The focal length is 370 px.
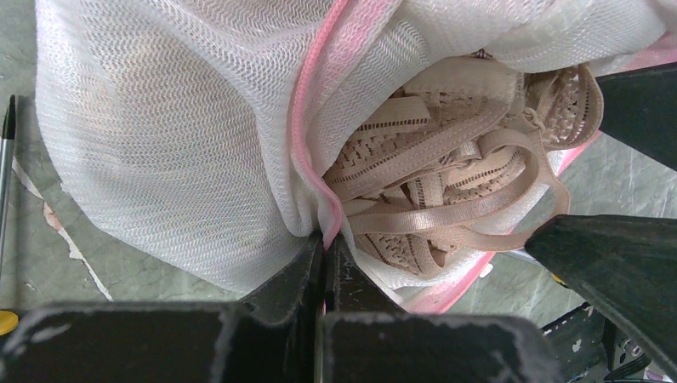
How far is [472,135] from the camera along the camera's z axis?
11.2 centimetres

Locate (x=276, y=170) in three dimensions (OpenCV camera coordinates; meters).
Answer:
(-0.017, -0.006, 0.100)

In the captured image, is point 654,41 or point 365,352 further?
point 654,41

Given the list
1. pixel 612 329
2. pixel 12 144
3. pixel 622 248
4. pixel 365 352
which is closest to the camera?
pixel 365 352

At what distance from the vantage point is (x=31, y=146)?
0.12m

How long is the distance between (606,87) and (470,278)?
10.2 centimetres

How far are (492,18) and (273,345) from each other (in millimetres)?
85

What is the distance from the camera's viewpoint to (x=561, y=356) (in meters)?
0.27

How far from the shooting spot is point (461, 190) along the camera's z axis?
13.0 centimetres

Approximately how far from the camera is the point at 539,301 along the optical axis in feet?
0.78

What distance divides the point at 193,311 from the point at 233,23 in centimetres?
7.1

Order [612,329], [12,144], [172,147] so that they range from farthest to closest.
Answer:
1. [612,329]
2. [12,144]
3. [172,147]

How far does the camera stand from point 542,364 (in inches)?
1.20

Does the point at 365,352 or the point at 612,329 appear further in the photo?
the point at 612,329

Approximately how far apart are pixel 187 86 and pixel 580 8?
0.314ft

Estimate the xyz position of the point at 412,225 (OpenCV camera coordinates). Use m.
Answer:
(0.026, 0.012, 0.131)

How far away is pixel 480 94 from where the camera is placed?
0.357 feet

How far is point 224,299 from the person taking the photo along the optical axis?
16.3cm

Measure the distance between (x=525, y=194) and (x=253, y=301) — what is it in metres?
0.10

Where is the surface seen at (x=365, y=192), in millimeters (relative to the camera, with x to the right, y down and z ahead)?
(9, 0, 126)

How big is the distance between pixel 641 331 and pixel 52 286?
0.589 feet

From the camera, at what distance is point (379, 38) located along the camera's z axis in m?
0.09

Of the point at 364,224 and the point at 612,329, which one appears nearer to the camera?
the point at 364,224
